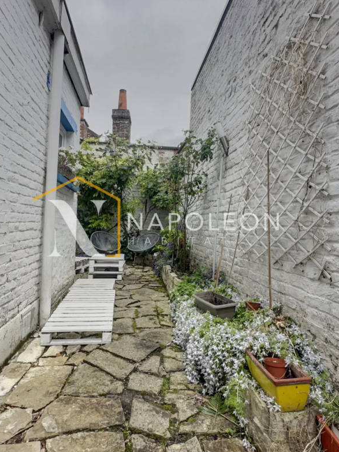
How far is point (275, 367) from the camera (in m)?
1.686
